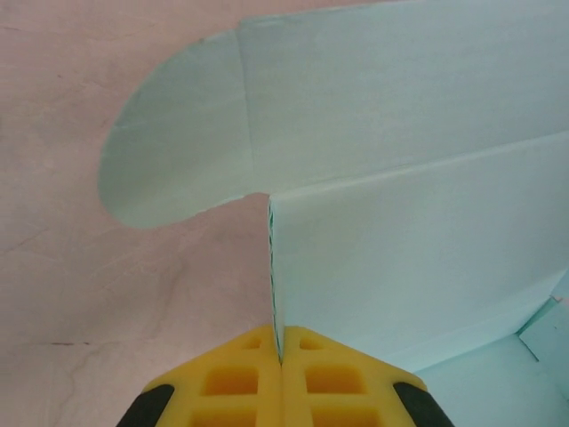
Report the depth value at point (106, 67). 22.8 centimeters
Point (92, 44) vs point (257, 292): is the first one nearer the camera? Write 1 for yes and 0 for no. 0
Depth estimate for point (108, 151), please. 20.4 centimeters
